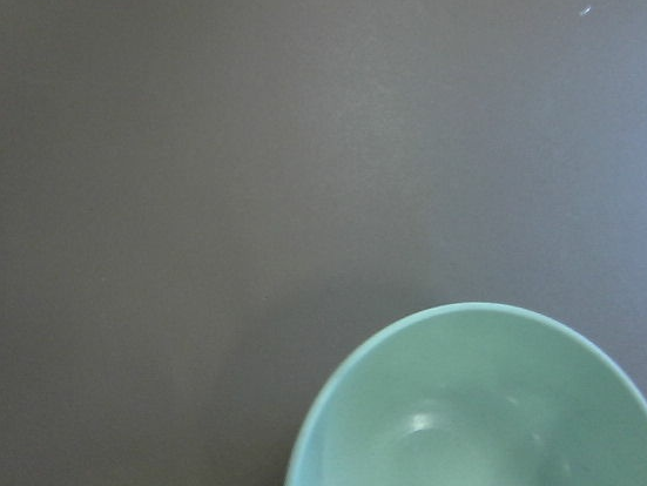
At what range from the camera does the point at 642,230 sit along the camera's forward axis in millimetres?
280

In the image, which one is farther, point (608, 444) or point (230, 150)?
point (230, 150)

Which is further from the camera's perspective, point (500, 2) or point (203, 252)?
point (500, 2)

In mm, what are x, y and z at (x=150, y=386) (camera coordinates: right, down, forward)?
(-69, 57, 216)

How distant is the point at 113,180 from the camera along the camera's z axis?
0.795 ft

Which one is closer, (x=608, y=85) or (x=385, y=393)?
(x=385, y=393)

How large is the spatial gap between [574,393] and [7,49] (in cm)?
28.6

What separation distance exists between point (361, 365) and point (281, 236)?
8.0 cm

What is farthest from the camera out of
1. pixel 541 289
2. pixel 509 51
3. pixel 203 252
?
pixel 509 51

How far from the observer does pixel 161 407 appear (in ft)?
0.704

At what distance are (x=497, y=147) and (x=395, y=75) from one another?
0.211 feet

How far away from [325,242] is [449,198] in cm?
6.6

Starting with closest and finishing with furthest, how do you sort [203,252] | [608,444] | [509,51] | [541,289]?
[608,444] → [203,252] → [541,289] → [509,51]

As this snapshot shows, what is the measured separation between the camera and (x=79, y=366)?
0.214m

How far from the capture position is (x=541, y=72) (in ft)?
0.996

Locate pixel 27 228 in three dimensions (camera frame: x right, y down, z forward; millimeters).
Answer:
(-125, -6, 229)

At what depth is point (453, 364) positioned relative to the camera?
0.207 metres

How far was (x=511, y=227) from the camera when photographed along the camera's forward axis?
0.268m

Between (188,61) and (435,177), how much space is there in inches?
5.26

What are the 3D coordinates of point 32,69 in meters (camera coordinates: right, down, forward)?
(-0.135, -0.080, 0.253)

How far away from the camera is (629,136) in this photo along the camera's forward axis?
0.299 meters

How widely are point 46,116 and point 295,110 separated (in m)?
0.114

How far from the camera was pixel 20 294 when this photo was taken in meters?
0.220
